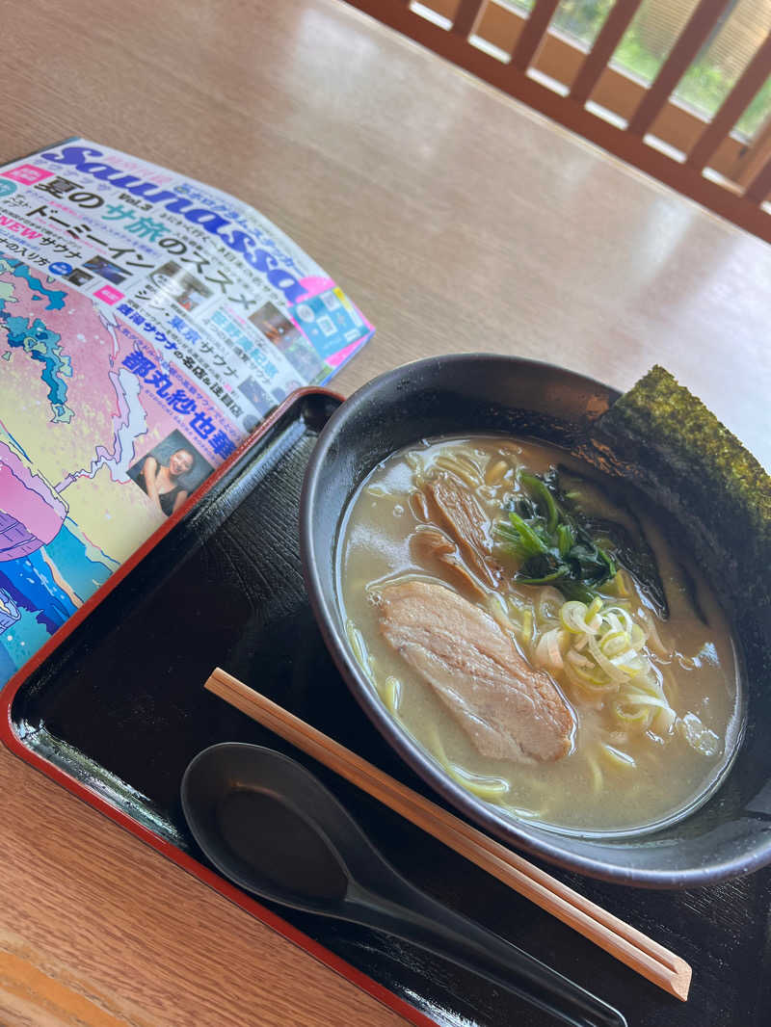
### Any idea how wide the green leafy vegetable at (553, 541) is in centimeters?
3.5cm

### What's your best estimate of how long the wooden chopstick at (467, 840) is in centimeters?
18.0cm

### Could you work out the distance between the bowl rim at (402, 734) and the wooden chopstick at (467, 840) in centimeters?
5.1cm

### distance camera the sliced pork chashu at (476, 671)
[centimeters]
37.5cm

